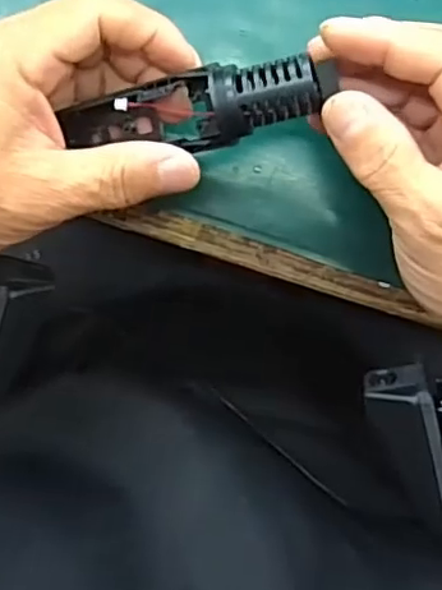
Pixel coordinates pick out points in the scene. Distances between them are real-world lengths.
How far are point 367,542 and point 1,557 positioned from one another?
15.8 centimetres

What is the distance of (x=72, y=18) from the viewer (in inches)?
9.70

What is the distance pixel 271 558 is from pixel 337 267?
0.126 metres

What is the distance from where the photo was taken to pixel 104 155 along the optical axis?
0.865 feet

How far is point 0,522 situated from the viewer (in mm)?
316

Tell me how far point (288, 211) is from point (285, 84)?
8.2cm

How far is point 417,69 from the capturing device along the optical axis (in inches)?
9.28

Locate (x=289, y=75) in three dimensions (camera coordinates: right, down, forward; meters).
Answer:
(0.025, -0.080, 0.251)

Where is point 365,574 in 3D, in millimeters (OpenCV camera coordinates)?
(63, 119, 321)

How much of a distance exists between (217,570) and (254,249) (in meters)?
0.134

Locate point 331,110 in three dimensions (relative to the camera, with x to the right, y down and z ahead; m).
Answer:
(0.041, -0.068, 0.252)

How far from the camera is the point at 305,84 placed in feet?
0.819

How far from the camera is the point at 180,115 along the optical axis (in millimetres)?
292

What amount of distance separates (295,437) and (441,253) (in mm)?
181

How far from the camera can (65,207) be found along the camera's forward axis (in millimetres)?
261

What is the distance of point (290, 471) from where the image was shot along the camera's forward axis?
359 millimetres

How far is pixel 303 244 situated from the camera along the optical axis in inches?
12.88

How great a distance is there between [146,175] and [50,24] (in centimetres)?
6.3
